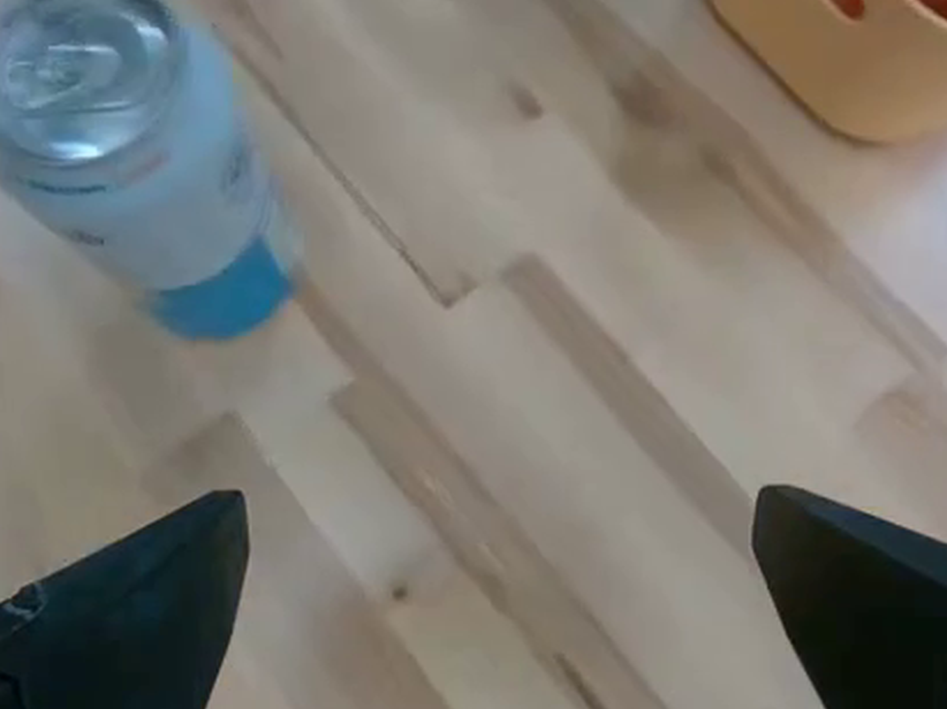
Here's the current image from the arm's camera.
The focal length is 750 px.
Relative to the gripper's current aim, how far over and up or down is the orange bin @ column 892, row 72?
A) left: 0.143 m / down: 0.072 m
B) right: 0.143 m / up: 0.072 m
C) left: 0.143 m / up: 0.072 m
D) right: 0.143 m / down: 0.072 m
B)

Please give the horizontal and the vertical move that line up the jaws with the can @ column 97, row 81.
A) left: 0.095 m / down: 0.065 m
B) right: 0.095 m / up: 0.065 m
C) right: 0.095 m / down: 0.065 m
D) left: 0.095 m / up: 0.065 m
D)

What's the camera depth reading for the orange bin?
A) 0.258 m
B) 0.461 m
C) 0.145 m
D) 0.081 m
A)

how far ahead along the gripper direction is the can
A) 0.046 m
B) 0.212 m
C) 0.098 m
C)

